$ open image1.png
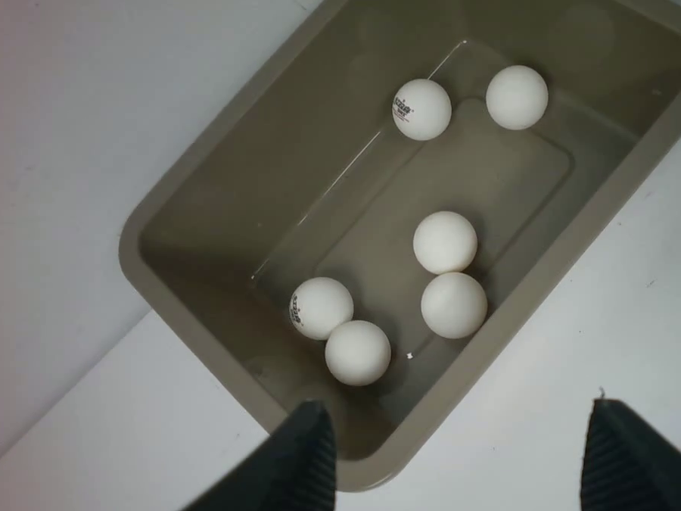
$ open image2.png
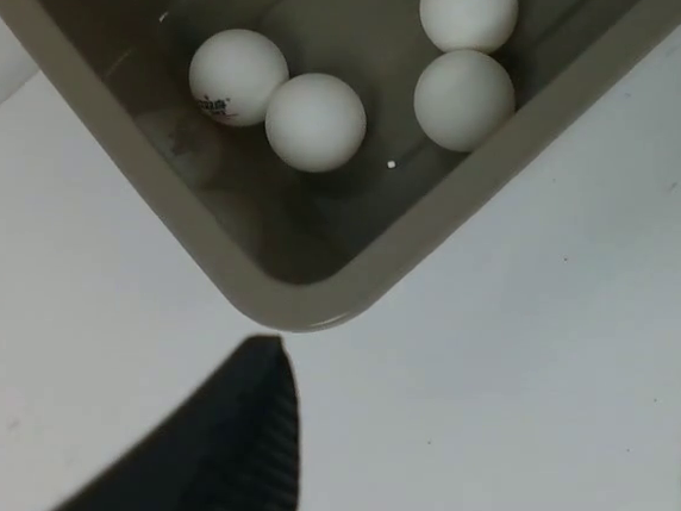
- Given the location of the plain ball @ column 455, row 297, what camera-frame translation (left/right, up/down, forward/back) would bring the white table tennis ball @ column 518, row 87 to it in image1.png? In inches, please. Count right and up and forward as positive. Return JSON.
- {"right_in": -1.7, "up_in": -5.3, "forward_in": -1.6}
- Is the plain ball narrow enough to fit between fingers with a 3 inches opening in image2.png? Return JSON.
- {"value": true}
